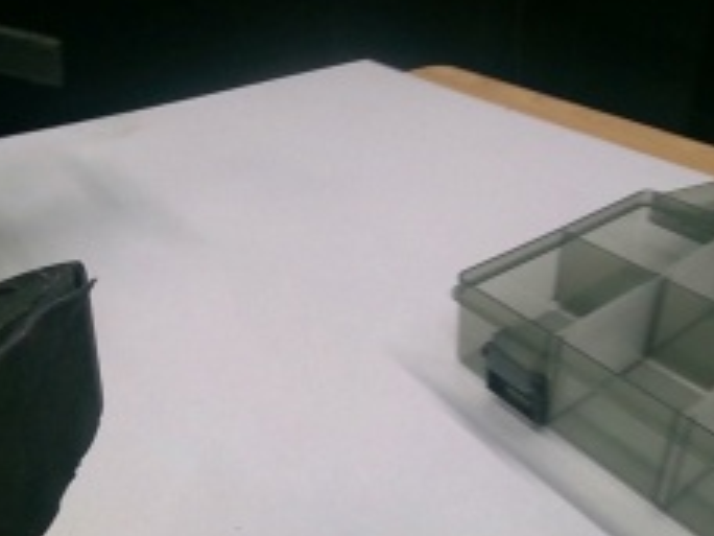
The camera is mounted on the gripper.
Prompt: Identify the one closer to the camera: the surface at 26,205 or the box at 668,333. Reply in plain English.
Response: Comparing the surface at 26,205 with the box at 668,333, the nearer to the camera is the box at 668,333.

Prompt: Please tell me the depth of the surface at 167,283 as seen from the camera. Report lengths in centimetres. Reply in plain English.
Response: The camera is separated from the surface at 167,283 by 34.2 cm.

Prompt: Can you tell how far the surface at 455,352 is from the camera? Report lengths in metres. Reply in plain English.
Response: From the viewpoint of this photo, the surface at 455,352 is 0.291 m away.

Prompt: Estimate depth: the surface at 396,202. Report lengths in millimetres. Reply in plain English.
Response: The camera is separated from the surface at 396,202 by 414 mm.

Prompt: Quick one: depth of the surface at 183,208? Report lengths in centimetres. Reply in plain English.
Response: Looking through the camera, the surface at 183,208 is about 41.4 cm away.

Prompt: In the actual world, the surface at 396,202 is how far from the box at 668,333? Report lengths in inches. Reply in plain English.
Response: A string stretched from the surface at 396,202 to the box at 668,333 would measure 7.4 in.

